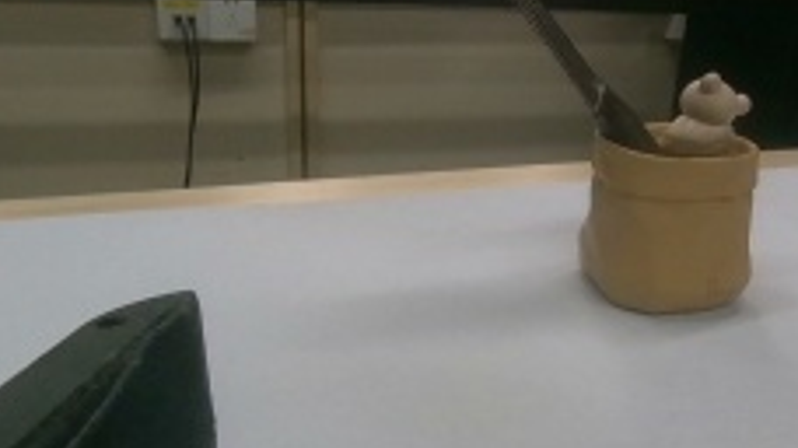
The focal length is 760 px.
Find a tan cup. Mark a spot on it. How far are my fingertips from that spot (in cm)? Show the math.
Where the fingertips would meet: at (548, 324), depth: about 11.4 cm
Tan cup: at (666, 232), depth: about 34.6 cm
Ahead = object depth - fingertip depth = 34.6 - 11.4 = 23.2 cm
Right of the fingertips: about 7.4 cm
Down from the fingertips: about -2.6 cm
Straight-line distance = sqrt(ahead^2 + right^2 + down^2) = sqrt(23.2^2 + 7.4^2 + (-2.6)^2) = 24.5 cm
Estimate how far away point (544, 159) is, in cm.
180.1
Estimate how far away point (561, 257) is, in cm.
41.7
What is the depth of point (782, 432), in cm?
28.7
